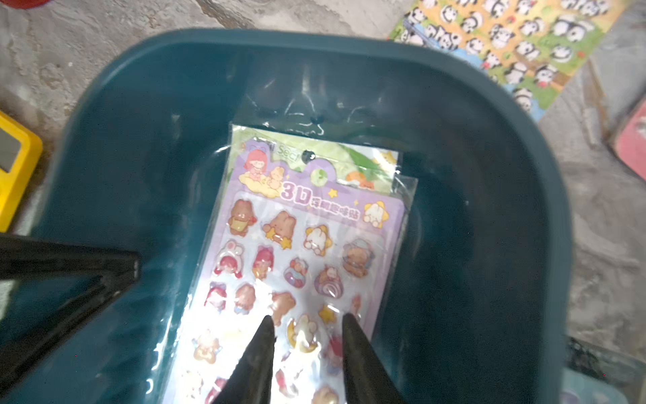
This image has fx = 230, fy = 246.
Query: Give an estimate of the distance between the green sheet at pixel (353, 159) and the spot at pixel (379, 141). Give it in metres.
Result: Approx. 0.015 metres.
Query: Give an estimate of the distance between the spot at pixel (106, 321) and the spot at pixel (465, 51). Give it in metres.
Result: Approx. 0.232 metres.
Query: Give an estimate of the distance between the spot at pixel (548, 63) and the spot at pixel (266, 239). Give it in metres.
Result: Approx. 0.183 metres.
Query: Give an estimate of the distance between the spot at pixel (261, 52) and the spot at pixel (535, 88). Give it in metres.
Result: Approx. 0.152 metres.
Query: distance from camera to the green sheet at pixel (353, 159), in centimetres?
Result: Approx. 12.0 centimetres.
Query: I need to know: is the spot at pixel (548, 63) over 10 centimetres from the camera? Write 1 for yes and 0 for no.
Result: 1
